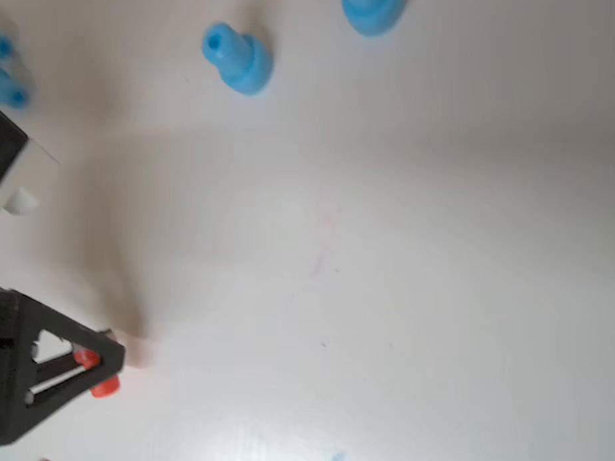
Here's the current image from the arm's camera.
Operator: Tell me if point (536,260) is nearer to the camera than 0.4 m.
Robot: yes
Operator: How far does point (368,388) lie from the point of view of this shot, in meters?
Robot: 0.216
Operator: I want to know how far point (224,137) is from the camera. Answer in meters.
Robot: 0.249
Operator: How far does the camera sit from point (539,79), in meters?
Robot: 0.203
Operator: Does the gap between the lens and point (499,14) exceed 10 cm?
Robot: yes
